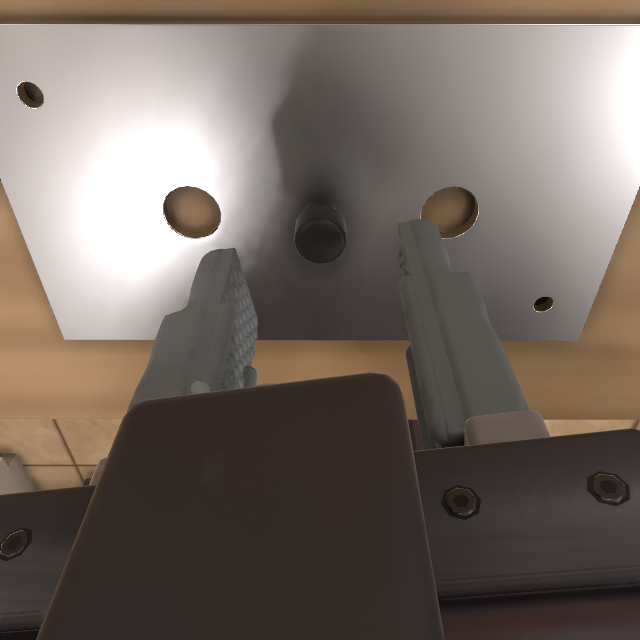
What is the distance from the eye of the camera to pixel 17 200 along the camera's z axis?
193mm

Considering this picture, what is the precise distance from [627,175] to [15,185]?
0.22 meters

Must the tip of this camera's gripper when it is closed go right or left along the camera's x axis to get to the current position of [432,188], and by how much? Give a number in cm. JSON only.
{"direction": "right", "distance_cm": 4.0}

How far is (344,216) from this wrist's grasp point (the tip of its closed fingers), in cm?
4.7

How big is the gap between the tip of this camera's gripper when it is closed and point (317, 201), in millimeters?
44

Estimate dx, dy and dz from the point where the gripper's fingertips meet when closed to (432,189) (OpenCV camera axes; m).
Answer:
(0.040, -0.033, 0.032)

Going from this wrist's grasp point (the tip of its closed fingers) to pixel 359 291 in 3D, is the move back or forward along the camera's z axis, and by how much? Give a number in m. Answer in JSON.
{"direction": "forward", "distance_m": 0.060}

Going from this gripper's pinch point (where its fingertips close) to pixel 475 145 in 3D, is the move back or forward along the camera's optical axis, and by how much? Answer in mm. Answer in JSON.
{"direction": "forward", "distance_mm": 22}

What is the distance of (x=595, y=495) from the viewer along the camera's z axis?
64mm

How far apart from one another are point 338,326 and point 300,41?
0.370 ft

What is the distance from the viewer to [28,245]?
205mm

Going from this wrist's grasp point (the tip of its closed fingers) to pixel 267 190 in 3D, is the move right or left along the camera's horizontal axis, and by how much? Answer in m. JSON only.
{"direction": "left", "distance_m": 0.020}

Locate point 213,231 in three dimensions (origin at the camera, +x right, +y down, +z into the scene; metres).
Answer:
(-0.041, -0.034, 0.201)

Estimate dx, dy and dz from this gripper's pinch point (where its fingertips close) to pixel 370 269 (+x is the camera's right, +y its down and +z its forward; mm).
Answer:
(19, -7, 53)

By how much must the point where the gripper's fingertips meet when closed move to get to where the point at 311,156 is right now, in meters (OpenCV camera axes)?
(-0.004, -0.043, 0.025)

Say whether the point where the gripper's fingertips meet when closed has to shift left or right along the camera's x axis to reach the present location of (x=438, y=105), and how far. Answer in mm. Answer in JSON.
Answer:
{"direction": "right", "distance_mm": 38}

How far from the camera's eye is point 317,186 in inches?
7.44

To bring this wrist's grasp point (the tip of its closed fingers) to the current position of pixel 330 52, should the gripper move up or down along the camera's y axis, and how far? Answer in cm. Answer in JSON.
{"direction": "up", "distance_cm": 6.9}

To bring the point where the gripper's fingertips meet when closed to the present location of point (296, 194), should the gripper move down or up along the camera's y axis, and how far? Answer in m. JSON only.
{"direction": "up", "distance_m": 0.032}

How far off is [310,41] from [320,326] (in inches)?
4.40
